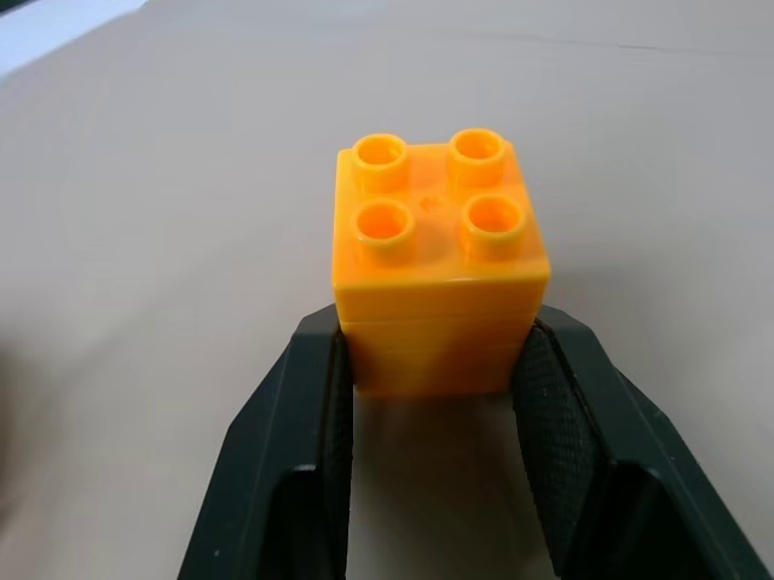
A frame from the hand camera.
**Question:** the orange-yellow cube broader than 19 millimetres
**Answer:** Yes

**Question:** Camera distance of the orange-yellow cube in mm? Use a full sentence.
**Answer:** In this image, the depth of the orange-yellow cube is roughly 71 millimetres.

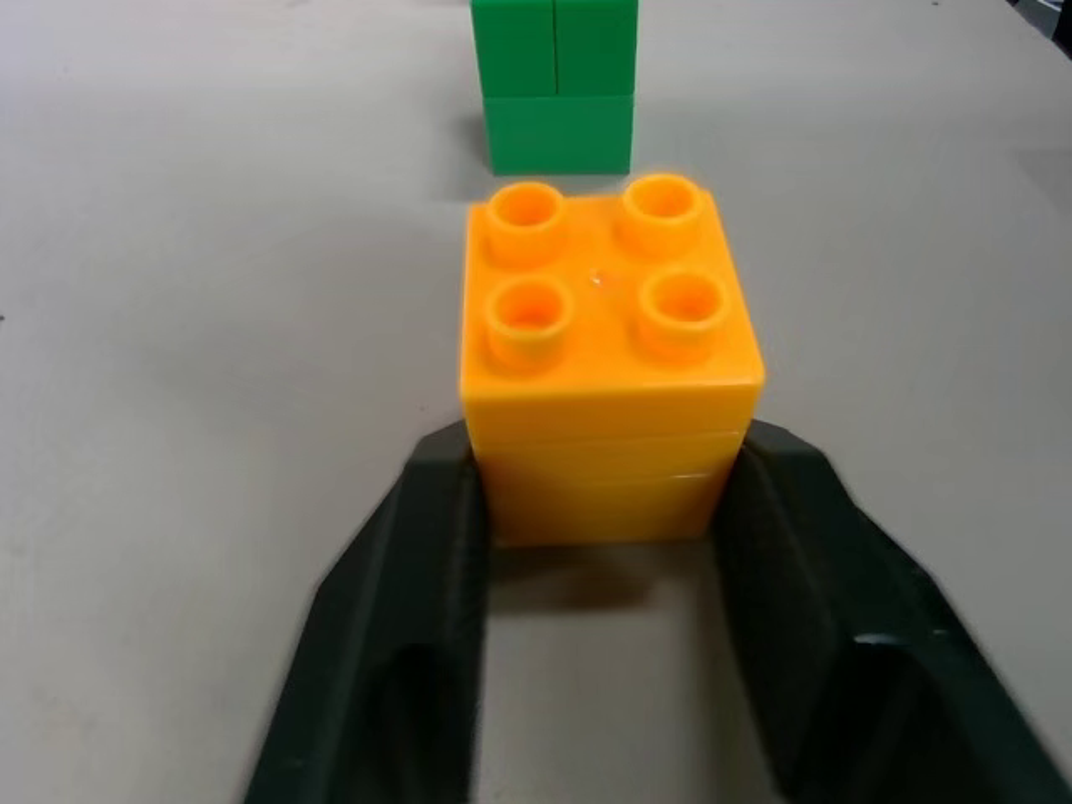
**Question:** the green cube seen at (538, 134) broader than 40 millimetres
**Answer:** No

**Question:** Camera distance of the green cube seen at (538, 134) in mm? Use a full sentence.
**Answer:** In this image, the depth of the green cube seen at (538, 134) is roughly 133 millimetres.

